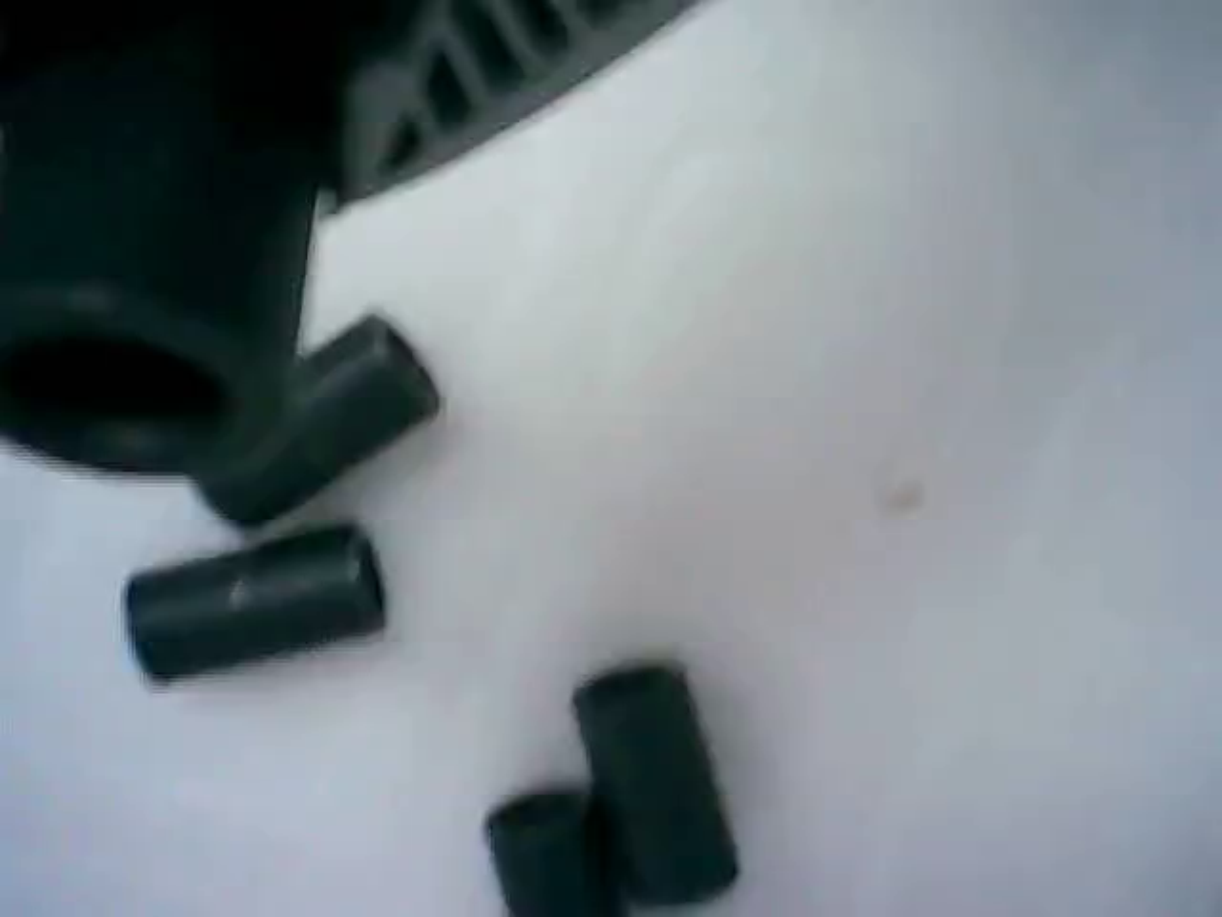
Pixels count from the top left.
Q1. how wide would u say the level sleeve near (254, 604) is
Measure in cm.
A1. Around 3 cm across.

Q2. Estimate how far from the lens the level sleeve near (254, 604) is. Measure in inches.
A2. 10 in.

